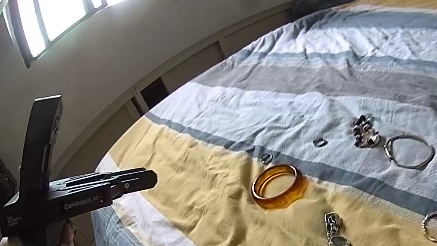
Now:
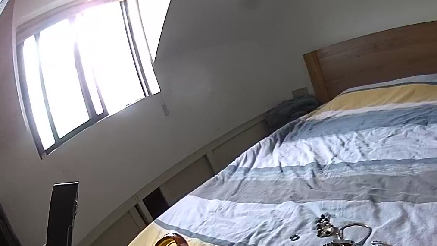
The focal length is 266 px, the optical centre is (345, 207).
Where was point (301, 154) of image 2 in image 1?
[332, 42]
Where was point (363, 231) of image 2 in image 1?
[423, 151]
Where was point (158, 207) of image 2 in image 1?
[157, 96]
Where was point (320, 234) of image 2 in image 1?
[360, 144]
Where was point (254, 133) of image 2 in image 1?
[276, 21]
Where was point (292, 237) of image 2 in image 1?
[317, 141]
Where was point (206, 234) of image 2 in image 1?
[200, 129]
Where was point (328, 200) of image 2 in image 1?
[371, 98]
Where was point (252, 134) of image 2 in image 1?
[273, 22]
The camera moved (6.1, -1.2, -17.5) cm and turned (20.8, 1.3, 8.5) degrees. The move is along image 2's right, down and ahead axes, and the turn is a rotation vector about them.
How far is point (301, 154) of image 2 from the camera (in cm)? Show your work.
Match in image 1: (332, 42)
Lens distortion: too large to triangulate
Depth: about 111.0 cm
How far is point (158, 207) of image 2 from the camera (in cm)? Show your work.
Match in image 1: (157, 96)
Lens distortion: too large to triangulate
Depth: about 142.3 cm
